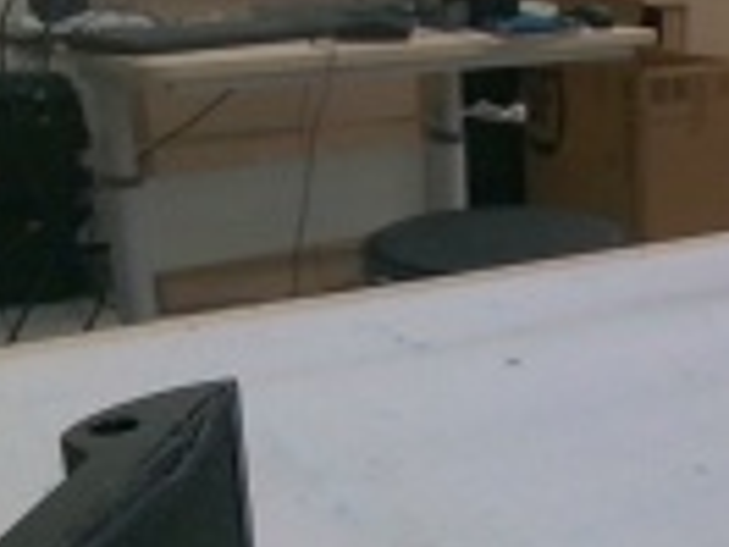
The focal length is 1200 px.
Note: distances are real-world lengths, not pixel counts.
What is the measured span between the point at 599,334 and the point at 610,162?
160.4cm

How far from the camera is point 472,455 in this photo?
0.334 metres

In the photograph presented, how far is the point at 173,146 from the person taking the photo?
6.448 feet

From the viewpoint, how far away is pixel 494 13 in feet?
5.958

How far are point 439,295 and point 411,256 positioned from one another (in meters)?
0.582

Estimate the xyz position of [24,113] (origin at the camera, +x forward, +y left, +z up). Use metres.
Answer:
(1.941, 0.490, 0.233)

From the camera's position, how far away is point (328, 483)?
0.321 metres

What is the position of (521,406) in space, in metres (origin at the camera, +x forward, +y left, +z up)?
(0.372, -0.050, -0.042)

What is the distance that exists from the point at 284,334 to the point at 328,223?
1611 mm

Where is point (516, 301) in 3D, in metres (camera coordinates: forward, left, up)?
(0.483, -0.062, -0.011)

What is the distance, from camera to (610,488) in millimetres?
306

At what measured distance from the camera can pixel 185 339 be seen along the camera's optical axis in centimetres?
45.4

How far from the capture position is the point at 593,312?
467 mm

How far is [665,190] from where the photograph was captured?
1.971 meters

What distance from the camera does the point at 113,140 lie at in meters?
1.587
